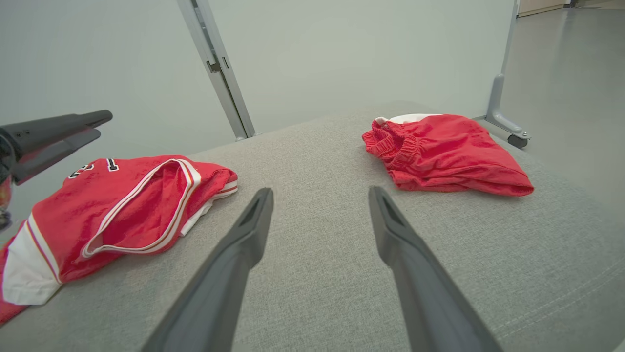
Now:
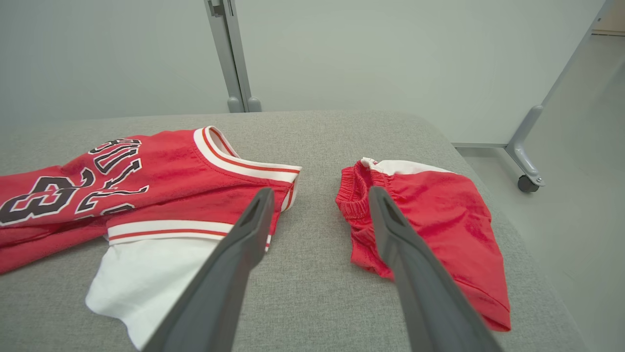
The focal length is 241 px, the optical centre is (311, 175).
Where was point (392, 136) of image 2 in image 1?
[389, 114]
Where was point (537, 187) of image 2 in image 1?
[525, 140]
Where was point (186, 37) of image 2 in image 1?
[192, 95]
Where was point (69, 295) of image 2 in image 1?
[175, 272]
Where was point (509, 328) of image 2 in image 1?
[532, 187]
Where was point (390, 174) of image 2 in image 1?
[401, 123]
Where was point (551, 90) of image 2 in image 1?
[504, 58]
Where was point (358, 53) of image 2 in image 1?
[336, 72]
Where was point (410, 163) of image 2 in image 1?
[413, 115]
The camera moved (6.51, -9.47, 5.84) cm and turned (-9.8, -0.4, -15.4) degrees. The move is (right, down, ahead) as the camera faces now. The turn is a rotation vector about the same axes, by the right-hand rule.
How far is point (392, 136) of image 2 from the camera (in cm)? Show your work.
In image 1: (389, 114)
Lens distortion: small
With the camera's turn undone = (389, 114) rotated by (9.8, 0.4, 15.4) degrees = (415, 93)
Parallax in y = 93 - 136 = -43 px
Pixels from centre = 93 - 175 = -82 px
Depth = (focal length × move down - pixels from centre × move ahead) / parallax = (241 × (-9.47) - (-82) × 5.84) / (-43) = (-2282.27 - (-478.88)) / (-43) = -1803.39 / (-43) = 41.9 cm
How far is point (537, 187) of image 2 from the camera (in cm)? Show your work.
In image 1: (525, 140)
Lens distortion: too large to triangulate
Depth by eye ≈ 77.9 cm
